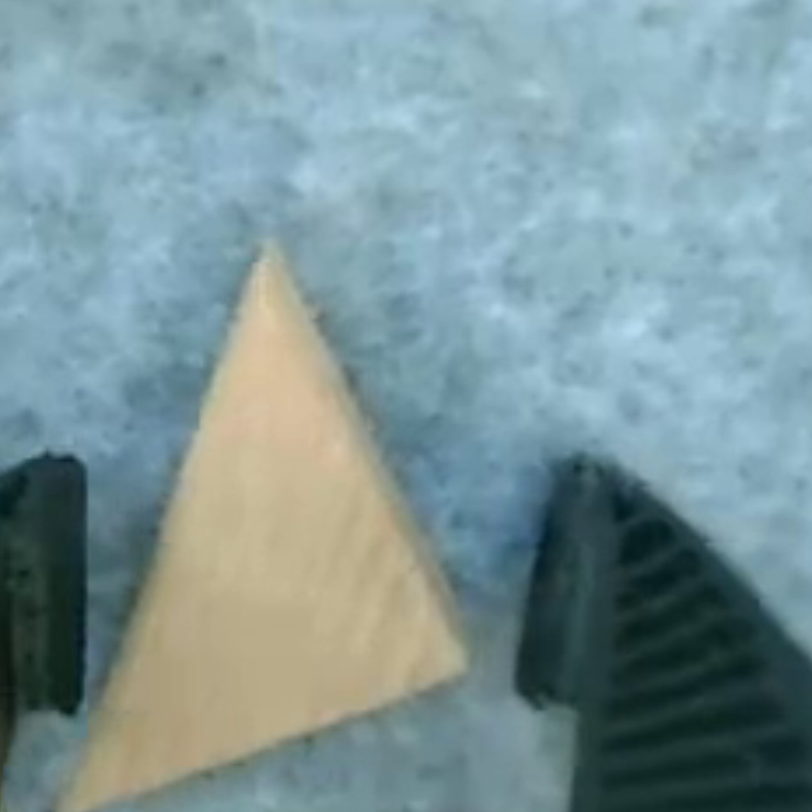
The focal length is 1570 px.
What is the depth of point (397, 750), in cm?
12.7
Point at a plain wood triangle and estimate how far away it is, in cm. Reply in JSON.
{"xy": [267, 540], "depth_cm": 11.3}
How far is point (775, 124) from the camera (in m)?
0.108
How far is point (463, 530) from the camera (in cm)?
12.0
